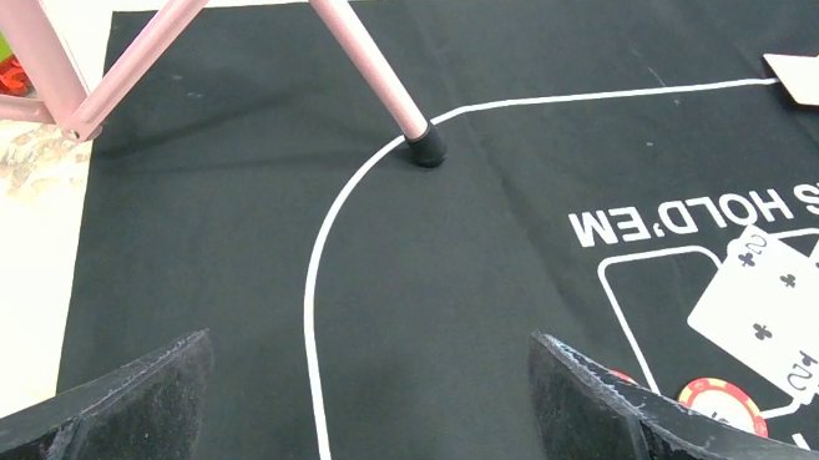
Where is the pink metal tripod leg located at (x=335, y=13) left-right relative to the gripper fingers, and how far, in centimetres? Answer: 2 centimetres to the left, more or less.
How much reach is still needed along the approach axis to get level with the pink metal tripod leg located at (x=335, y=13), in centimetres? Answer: Close to 15 centimetres.
